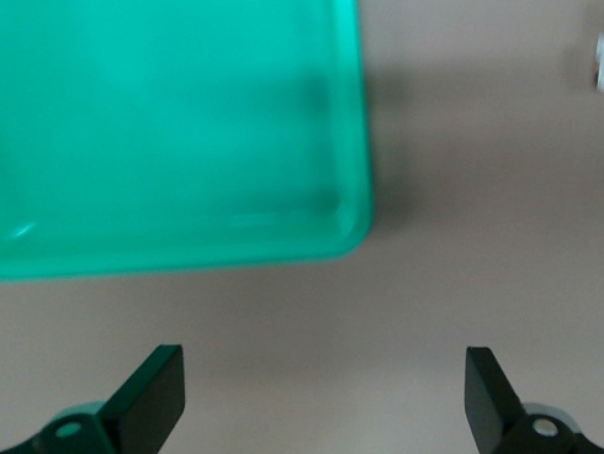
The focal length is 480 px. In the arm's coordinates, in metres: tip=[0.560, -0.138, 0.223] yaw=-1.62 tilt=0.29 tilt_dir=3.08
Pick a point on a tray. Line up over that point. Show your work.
Tray: at (162, 112)
Spot straight below the gripper: (342, 157)
Error right in the picture ≈ -0.138 m
Error up in the picture ≈ 0.032 m
Picture right, in the arm's axes = (cos(yaw), sin(yaw)) = (cos(-1.62), sin(-1.62)) = (-0.049, -0.999)
Picture up, in the arm's axes = (-sin(yaw), cos(yaw)) = (0.999, -0.049)
Move = error right × picture right + error up × picture up = -0.138 × (-0.049, -0.999) + 0.032 × (0.999, -0.049) = (0.039, 0.136) m
Target = tip + move = (0.560, -0.138) + (0.039, 0.136) = (0.599, -0.002) m
Length of the move = √(0.039² + 0.136²) = 0.141 m
Lined up to begin with (within 0.02 m)? 0.141 ≥ 0.02, so no
